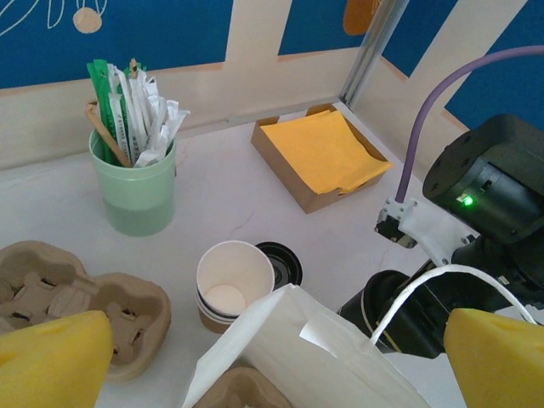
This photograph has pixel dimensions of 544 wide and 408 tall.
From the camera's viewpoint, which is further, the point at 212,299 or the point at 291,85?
the point at 291,85

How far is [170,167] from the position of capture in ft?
1.462

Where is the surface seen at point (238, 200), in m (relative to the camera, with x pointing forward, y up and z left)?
(0.607, 0.006, 0.062)

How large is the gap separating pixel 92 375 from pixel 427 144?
0.845 m

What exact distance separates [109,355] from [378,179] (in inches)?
26.65

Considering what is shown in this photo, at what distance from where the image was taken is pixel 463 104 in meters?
0.703

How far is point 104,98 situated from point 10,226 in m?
0.246

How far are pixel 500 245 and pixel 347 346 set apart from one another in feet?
0.447

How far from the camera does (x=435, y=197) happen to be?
0.225 m

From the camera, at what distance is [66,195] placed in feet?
1.740

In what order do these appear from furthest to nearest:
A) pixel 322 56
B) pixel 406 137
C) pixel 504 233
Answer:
pixel 406 137
pixel 322 56
pixel 504 233

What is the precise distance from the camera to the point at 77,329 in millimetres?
80

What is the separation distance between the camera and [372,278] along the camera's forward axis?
37.7cm

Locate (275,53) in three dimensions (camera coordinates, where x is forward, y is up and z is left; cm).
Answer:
(69.0, 31.1, -0.7)

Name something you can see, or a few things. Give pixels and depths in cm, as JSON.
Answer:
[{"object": "bag", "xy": [314, 357], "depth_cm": 29.2}]

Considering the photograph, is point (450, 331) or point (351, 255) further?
point (351, 255)

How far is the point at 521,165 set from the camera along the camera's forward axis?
0.192 meters

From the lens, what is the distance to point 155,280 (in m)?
0.483
